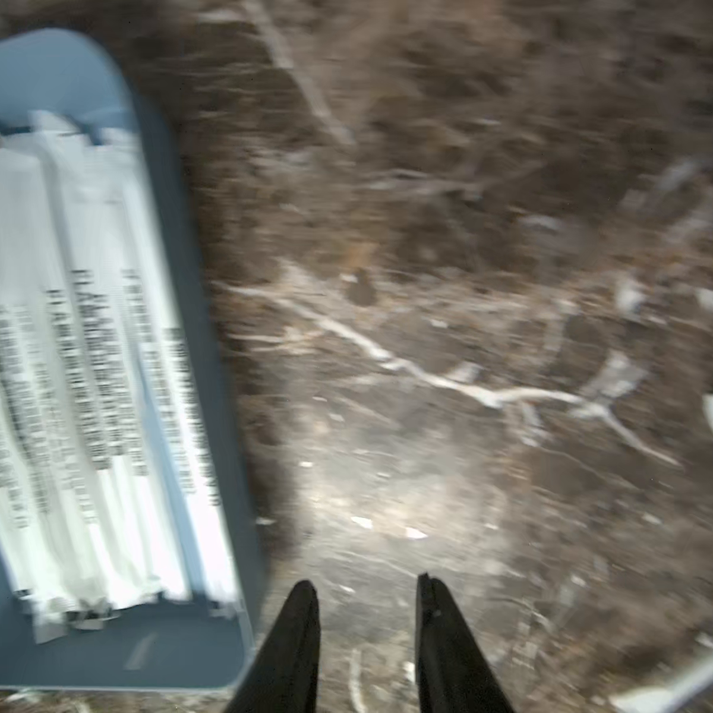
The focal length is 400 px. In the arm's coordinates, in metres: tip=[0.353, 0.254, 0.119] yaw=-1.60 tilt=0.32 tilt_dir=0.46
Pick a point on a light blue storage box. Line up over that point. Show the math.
Light blue storage box: pixel (50, 70)
Where the gripper would land: (399, 433)
Offset right in the image ≈ -0.138 m
Offset up in the image ≈ 0.144 m
Image right, in the arm's axes = (cos(yaw), sin(yaw)) = (cos(-1.60), sin(-1.60)) = (-0.029, -1.000)
Image up, in the arm's axes = (-sin(yaw), cos(yaw)) = (1.000, -0.029)
Move = offset right · image right + offset up · image up = -0.138 · (-0.029, -1.000) + 0.144 · (1.000, -0.029) = (0.148, 0.134) m
Goal = tip + move = (0.353, 0.254) + (0.148, 0.134) = (0.501, 0.388) m
Distance to move = √(0.148² + 0.134²) = 0.200 m
Lined up before moving (within 0.02 m)? 0.200 ≥ 0.02, so no
